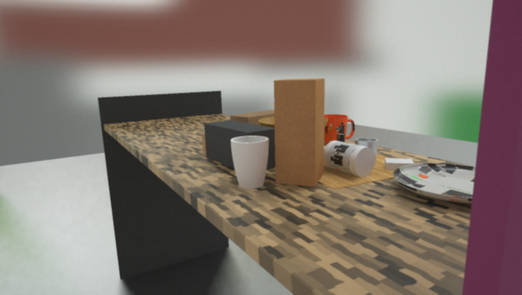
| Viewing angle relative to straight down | 78 deg |
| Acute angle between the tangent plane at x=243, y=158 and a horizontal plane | 84 deg |
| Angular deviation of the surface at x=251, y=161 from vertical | 7 deg |
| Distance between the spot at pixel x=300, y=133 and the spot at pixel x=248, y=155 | 111 millimeters |
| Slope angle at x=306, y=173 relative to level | 90 deg |
